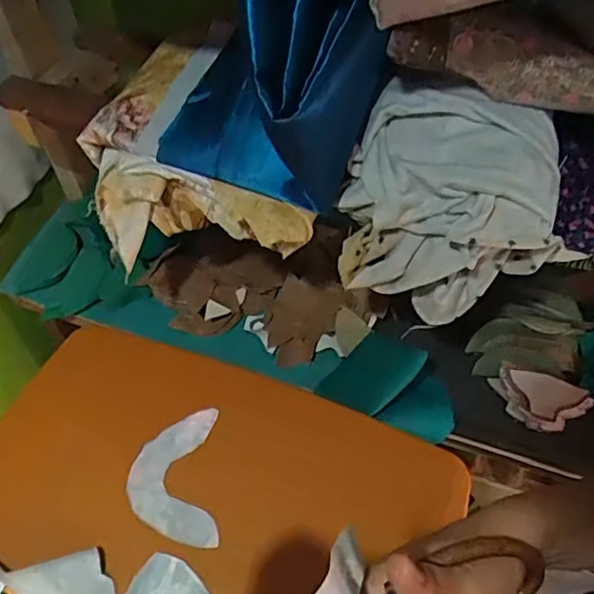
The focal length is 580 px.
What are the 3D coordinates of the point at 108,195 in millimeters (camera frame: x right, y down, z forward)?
(-194, -104, 596)

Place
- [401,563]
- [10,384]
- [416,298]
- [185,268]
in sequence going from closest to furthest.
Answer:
1. [401,563]
2. [416,298]
3. [185,268]
4. [10,384]

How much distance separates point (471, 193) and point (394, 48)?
146 millimetres

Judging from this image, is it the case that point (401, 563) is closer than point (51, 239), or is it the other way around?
point (401, 563)

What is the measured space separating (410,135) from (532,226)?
0.429 ft

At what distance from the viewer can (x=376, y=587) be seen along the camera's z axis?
286 mm

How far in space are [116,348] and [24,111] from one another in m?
0.313

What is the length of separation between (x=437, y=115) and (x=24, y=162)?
642 millimetres

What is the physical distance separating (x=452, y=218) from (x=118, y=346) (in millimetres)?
378

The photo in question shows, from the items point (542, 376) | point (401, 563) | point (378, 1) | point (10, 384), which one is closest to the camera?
point (401, 563)

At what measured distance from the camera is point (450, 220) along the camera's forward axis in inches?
19.83

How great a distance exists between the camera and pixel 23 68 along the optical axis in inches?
28.81

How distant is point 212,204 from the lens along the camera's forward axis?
57.1cm

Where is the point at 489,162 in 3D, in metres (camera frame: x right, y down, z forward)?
(0.160, -0.112, 0.486)

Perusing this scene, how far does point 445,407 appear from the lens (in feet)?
2.302

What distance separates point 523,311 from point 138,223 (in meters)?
0.472

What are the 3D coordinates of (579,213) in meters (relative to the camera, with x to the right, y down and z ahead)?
(0.249, -0.074, 0.516)

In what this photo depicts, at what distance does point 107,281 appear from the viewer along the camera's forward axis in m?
0.812

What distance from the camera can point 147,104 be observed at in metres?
0.578

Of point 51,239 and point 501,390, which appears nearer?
point 501,390

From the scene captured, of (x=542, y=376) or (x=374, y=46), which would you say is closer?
(x=374, y=46)

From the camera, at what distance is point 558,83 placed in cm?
48.5

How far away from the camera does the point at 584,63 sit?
476 mm
